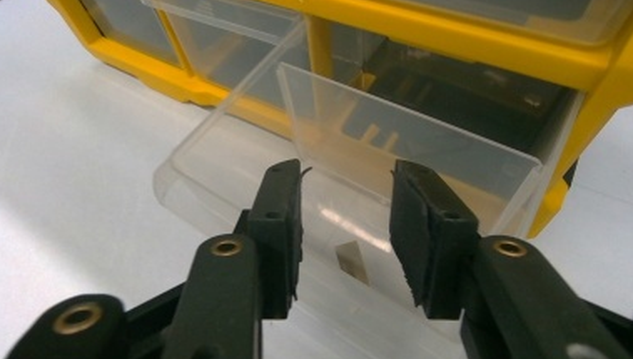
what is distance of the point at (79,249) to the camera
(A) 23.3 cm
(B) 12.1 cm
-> A
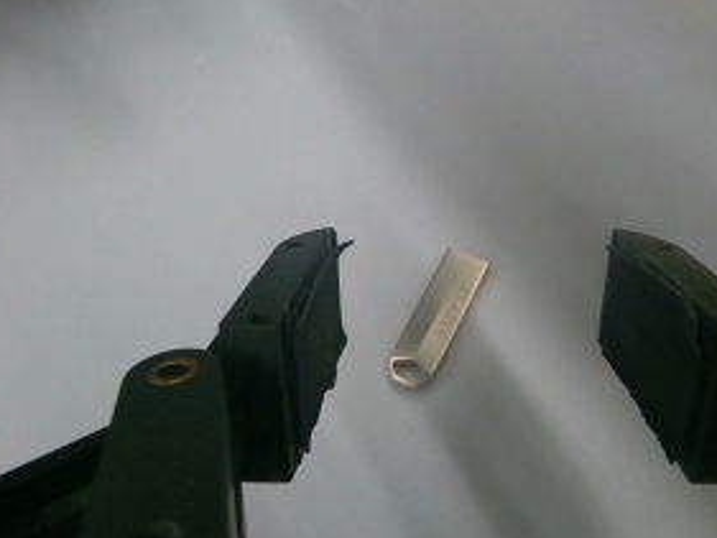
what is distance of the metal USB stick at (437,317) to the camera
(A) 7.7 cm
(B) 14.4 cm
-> B
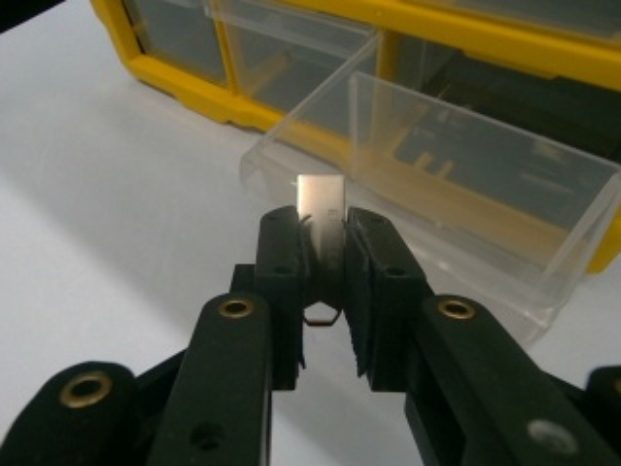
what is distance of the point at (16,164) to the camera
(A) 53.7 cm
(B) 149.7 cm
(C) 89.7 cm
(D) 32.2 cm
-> D
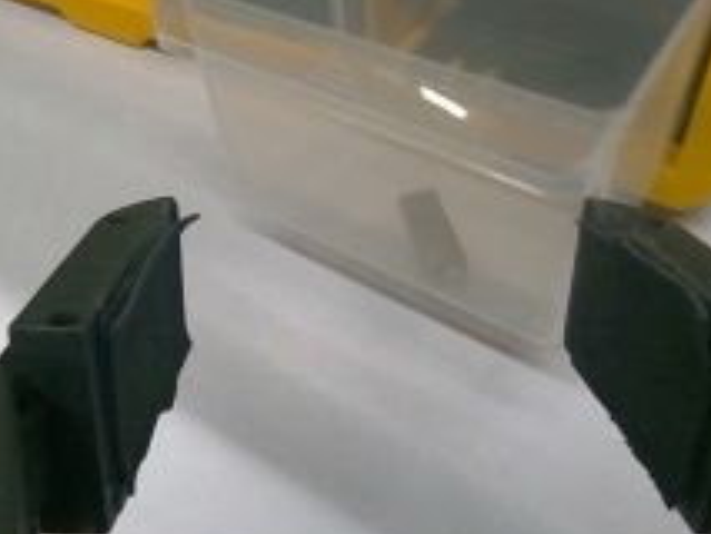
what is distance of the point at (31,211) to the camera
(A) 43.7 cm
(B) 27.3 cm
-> B
